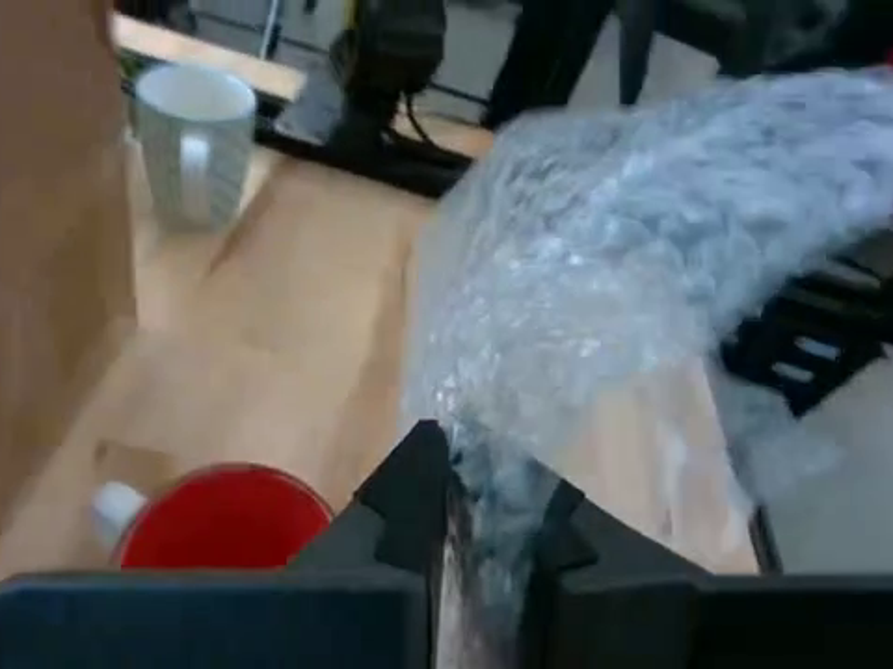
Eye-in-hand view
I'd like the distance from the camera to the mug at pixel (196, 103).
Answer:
Roughly 0.453 m from the viewpoint.
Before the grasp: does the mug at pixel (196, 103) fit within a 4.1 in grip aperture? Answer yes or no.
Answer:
yes
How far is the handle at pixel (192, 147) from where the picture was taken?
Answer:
About 0.420 m from the camera.
